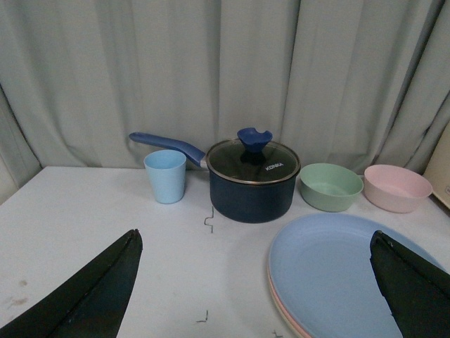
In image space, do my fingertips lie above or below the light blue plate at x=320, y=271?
The fingertips appear above the light blue plate at x=320, y=271 in the image.
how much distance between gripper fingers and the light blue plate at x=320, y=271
It measures 34.3 centimeters.
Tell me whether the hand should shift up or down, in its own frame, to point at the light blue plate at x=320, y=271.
Move the gripper down.
